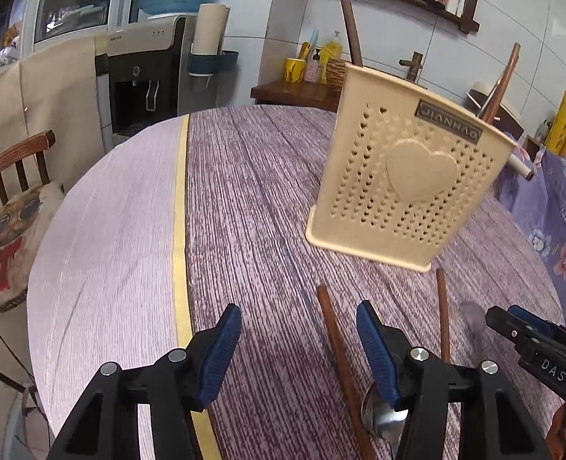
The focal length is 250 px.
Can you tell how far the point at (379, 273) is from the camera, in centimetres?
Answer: About 21.0 centimetres.
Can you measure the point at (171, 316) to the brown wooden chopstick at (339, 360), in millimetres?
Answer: Estimated: 118 millimetres.
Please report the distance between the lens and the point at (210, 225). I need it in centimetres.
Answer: I'd estimate 22.4 centimetres.
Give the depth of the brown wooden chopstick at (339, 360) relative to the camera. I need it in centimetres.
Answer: It's roughly 14.7 centimetres from the lens.
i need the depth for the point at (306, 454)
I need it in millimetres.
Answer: 99 millimetres, roughly.
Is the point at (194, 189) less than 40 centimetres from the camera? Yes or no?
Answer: yes
